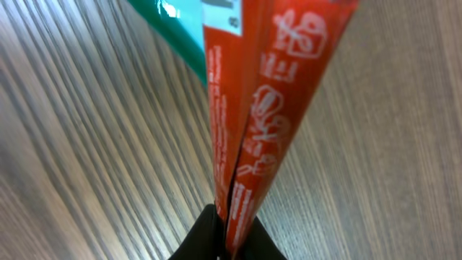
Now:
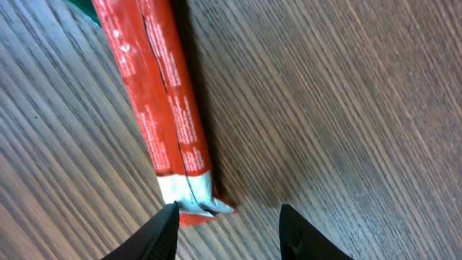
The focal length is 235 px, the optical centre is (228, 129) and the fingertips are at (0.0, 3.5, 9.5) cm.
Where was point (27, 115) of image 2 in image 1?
[113, 134]
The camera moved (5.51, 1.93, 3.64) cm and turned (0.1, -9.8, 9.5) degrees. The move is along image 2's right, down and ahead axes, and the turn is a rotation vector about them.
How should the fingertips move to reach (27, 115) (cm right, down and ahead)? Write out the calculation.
In image 1: (113, 134)
Lens distortion: small
With the camera's turn undone = (113, 134) rotated by (-0.1, 9.8, -9.5) degrees = (161, 149)
Shift in x = 161 - 27 = 134 px
Pixels from centre = 161 - 228 = -67 px
Depth = (focal length * move right - pixels from centre * move ahead) / shift = (235 * 5.51 - (-67) * 3.64) / 134 = (1294.85 - (-243.88)) / 134 = 1538.73 / 134 = 11.5 cm
Right of the camera ~ -10.0 cm
Down from the camera ~ -0.7 cm
Offset = (right, down, depth) - fingertips = (-10.0, -0.7, 11.5) - (0.0, 3.5, 9.5) = (-10.0, -4.2, 2.0) cm
Between the fingers? no
